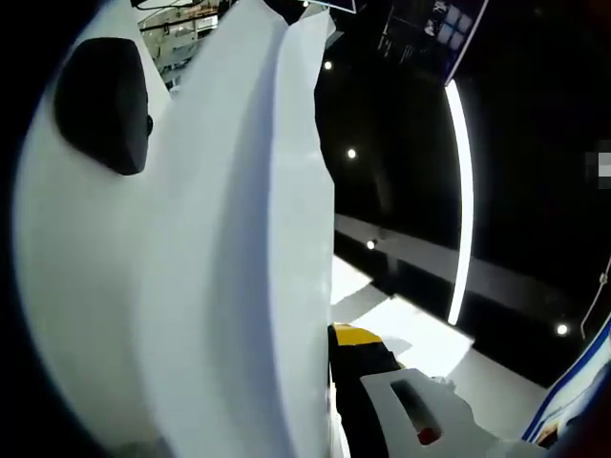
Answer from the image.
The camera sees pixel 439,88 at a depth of 148.1 cm.
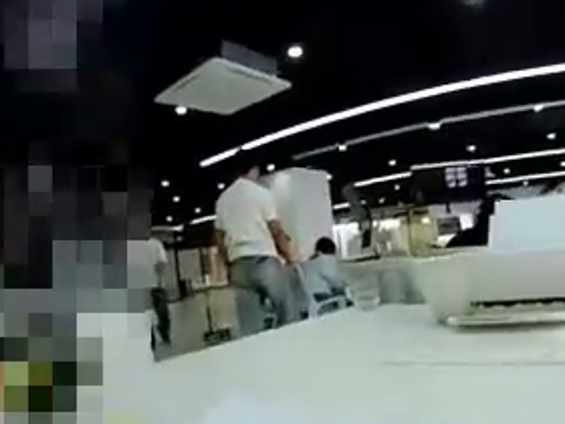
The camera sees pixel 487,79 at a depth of 377.9 cm.
